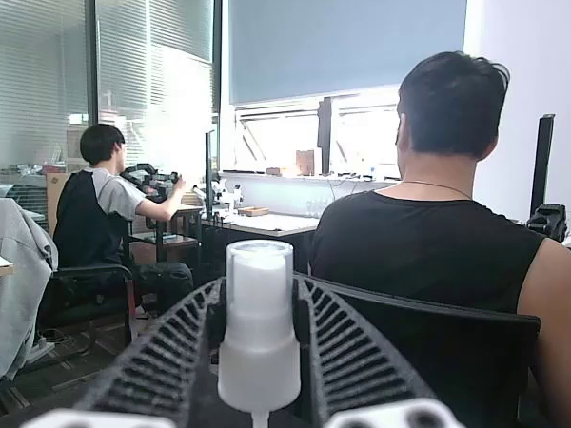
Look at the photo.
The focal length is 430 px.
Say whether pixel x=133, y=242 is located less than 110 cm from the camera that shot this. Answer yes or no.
no
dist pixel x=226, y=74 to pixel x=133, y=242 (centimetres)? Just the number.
162.2
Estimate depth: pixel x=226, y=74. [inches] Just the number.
131.6
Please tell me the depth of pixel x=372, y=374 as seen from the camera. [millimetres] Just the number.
92
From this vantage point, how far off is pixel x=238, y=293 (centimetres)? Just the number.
12.6
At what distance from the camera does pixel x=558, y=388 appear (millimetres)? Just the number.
551
